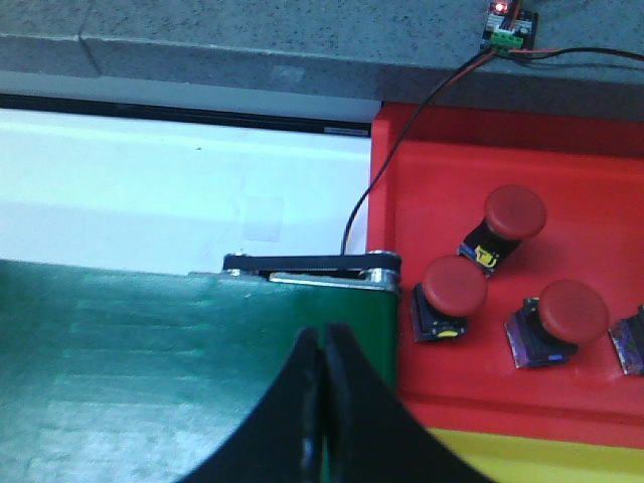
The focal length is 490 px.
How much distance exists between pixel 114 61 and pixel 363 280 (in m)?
0.247

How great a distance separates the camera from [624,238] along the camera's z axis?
38.8 cm

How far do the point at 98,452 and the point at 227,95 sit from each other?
0.906ft

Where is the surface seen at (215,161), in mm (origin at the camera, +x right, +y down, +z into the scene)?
(-88, -58, 423)

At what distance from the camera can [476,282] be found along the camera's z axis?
0.290m

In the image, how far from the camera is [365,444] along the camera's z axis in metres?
0.068

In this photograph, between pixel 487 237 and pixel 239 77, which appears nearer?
pixel 487 237

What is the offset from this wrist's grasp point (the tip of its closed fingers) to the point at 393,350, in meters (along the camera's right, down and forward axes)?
(0.040, 0.037, 0.168)

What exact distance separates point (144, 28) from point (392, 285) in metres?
0.252

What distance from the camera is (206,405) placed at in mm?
269

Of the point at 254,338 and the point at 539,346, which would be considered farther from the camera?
the point at 539,346

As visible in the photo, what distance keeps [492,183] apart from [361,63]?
0.495ft

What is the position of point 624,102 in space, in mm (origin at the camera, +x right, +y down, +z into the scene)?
(215, -90, 352)

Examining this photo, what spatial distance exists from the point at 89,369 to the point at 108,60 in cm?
22.5

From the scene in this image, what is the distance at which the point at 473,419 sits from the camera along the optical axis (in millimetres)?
300

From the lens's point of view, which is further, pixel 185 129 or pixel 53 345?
pixel 185 129

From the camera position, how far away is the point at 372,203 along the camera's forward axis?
368 mm

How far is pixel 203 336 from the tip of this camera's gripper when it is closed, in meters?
0.185

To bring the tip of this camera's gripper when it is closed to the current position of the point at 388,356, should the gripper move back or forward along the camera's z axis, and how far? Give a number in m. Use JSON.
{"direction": "forward", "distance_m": 0.165}

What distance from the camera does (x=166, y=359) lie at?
280 millimetres

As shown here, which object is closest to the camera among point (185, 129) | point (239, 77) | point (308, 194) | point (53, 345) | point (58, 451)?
point (58, 451)

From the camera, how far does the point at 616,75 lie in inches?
13.34

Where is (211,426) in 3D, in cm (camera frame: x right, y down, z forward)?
(-5.7, 10.4, 26.5)

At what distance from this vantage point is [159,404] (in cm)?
27.0

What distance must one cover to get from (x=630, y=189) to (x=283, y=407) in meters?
0.422

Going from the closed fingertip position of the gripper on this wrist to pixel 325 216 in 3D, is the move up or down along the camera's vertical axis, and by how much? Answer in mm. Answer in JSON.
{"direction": "up", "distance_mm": 42}

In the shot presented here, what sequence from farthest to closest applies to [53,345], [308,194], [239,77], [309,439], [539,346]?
[308,194] > [239,77] > [539,346] > [53,345] > [309,439]
